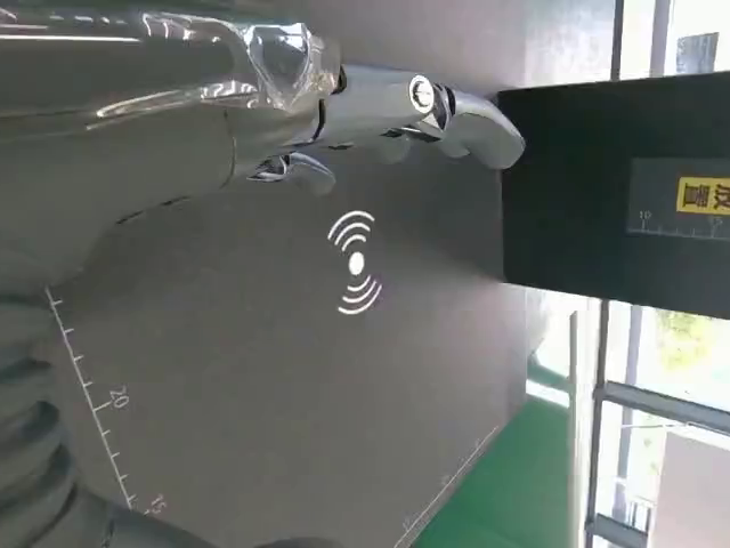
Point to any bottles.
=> Can't see any bottles.
